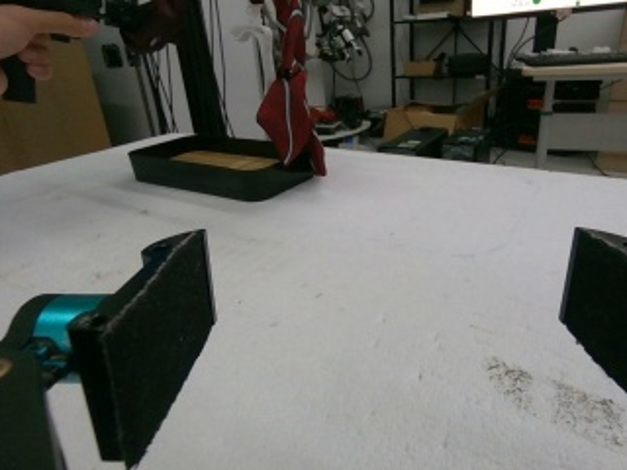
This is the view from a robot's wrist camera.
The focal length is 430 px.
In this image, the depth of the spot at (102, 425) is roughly 6.6 centimeters.
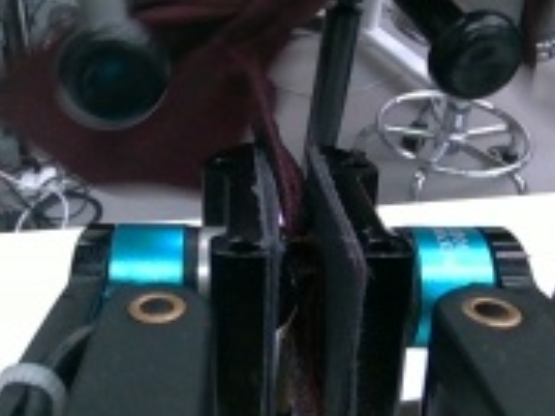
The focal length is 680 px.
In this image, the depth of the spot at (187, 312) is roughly 7.0 centimeters.
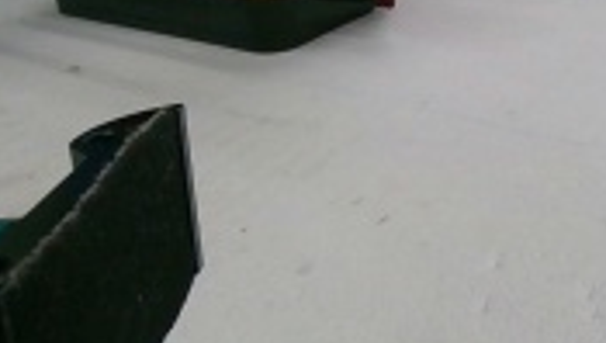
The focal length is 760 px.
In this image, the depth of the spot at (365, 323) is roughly 20.1 centimeters.
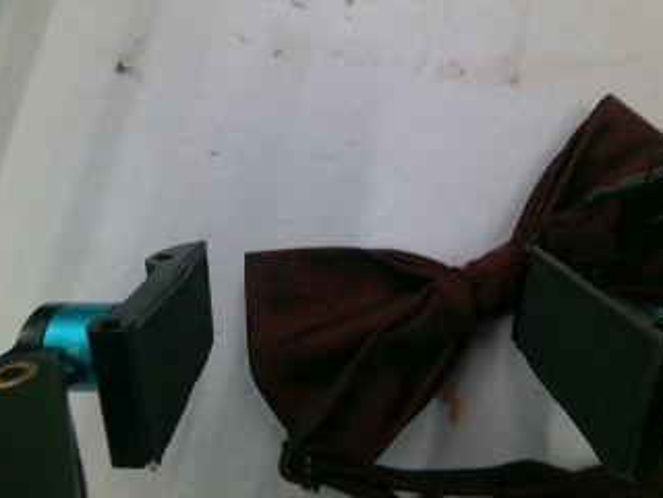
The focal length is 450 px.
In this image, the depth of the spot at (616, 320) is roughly 7.0 centimeters.
